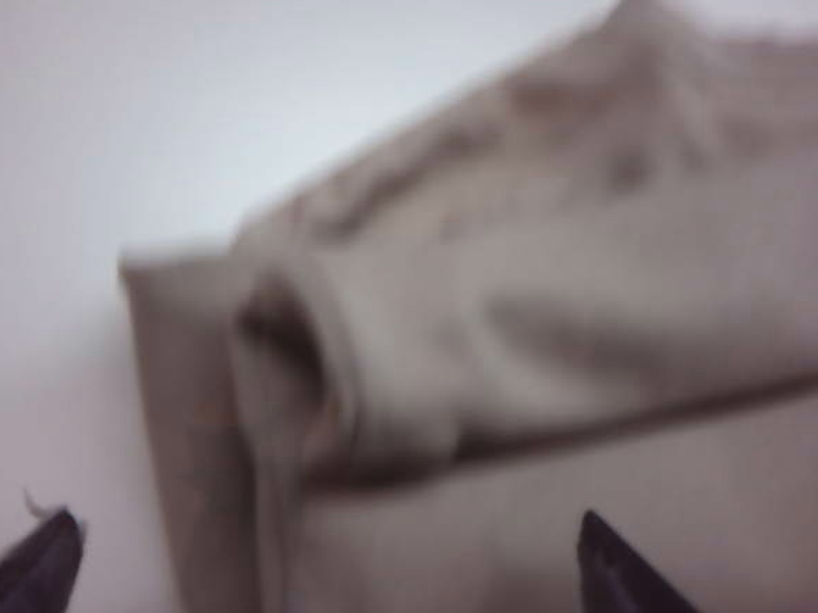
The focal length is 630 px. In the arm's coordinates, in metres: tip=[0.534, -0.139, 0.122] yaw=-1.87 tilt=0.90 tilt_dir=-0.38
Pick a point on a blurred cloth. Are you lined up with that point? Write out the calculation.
Blurred cloth: pixel (512, 348)
Going straight down, the gripper lands at: (318, 534)
Error right in the picture ~ 0.034 m
Error up in the picture ~ 0.035 m
Picture right, in the arm's axes = (cos(yaw), sin(yaw)) = (cos(-1.87), sin(-1.87)) = (-0.295, -0.956)
Picture up, in the arm's axes = (-sin(yaw), cos(yaw)) = (0.956, -0.295)
Move = error right * picture right + error up * picture up = 0.034 * (-0.295, -0.956) + 0.035 * (0.956, -0.295) = (0.023, -0.043) m
New position = tip + move = (0.534, -0.139) + (0.023, -0.043) = (0.557, -0.182) m
Length of the move = sqrt(0.023**2 + (-0.043)**2) = 0.049 m
Lined up (within 0.02 m)? 0.049 >= 0.02, so no
